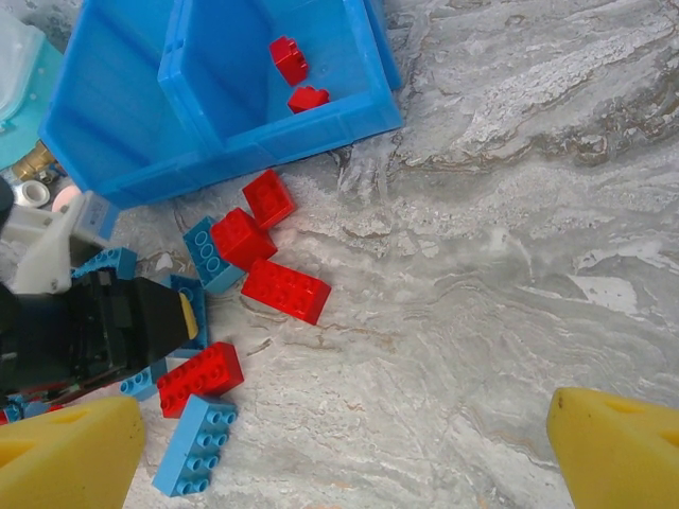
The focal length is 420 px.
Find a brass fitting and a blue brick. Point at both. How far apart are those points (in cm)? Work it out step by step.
Brass fitting: pixel (36, 161), depth: about 52.2 cm
Blue brick: pixel (202, 434), depth: about 28.2 cm
Gap in the image plane: about 38.0 cm
Depth gap = 52.2 - 28.2 = 24.0 cm
Distance = sqrt(gap in the image plane^2 + depth gap^2) = sqrt(38.0^2 + 24.0^2) = 44.9 cm
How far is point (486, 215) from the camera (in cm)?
28.5
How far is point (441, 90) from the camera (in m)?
0.339
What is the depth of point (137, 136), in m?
0.452
